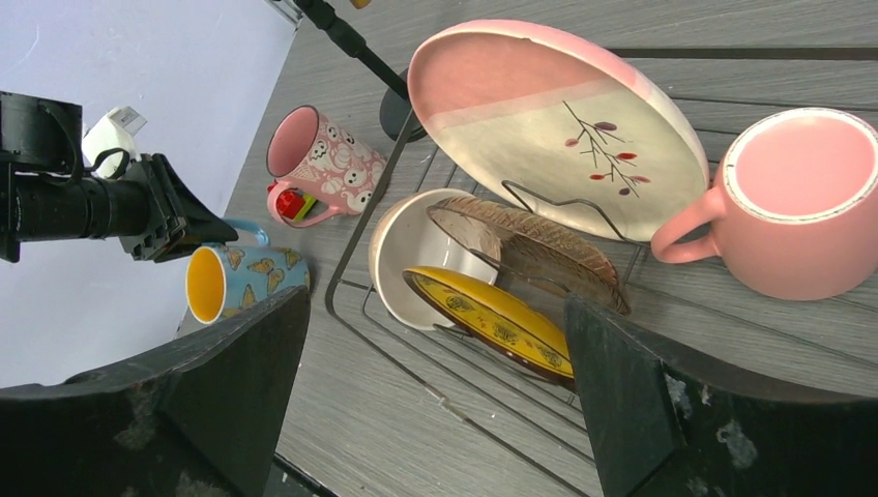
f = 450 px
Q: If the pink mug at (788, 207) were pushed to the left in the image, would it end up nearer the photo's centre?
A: yes
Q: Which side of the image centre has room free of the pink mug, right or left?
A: left
